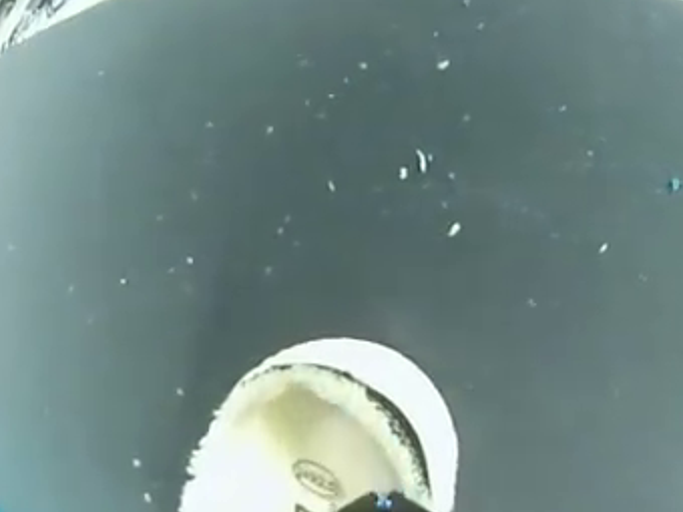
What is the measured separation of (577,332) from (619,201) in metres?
0.046

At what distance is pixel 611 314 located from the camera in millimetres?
115

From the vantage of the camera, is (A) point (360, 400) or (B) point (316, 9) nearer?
(A) point (360, 400)

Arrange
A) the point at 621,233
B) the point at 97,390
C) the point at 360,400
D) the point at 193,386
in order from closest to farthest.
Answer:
the point at 360,400
the point at 621,233
the point at 193,386
the point at 97,390

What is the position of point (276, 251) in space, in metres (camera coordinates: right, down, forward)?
(-0.023, -0.002, 0.151)

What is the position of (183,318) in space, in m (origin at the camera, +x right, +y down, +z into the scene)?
(-0.064, 0.023, 0.163)

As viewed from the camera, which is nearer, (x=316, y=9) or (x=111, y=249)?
(x=316, y=9)

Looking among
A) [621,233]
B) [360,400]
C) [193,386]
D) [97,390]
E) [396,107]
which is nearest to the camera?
[360,400]

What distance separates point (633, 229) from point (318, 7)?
5.62 inches

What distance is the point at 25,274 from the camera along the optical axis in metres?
0.207

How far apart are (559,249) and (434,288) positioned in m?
0.042

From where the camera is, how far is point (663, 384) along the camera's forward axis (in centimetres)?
10.7

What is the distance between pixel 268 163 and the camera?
15.4 centimetres

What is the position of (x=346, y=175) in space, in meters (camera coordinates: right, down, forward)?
(0.001, -0.028, 0.144)

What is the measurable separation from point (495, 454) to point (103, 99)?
243 mm

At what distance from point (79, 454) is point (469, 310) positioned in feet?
0.720

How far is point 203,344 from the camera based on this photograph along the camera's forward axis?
16.0 cm

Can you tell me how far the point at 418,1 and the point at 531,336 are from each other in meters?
0.129

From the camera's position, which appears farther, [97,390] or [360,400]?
[97,390]

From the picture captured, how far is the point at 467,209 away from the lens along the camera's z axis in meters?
0.131

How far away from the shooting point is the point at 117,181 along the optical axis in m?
0.180

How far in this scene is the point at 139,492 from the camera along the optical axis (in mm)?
172

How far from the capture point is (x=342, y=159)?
145 mm
